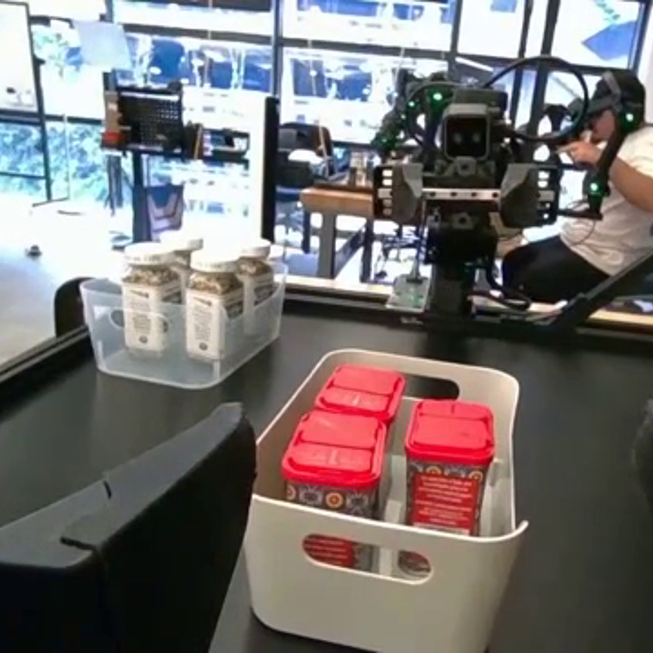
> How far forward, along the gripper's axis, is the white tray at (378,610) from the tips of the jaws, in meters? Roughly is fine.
About 0.11 m
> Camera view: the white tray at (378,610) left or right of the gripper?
Left
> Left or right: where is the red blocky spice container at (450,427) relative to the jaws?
Right
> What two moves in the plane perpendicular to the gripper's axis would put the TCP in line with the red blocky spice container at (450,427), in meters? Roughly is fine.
0.02 m to the right / 0.10 m down
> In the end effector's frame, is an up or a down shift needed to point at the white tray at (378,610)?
Down
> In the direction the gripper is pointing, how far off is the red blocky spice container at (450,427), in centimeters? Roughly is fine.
About 19 cm
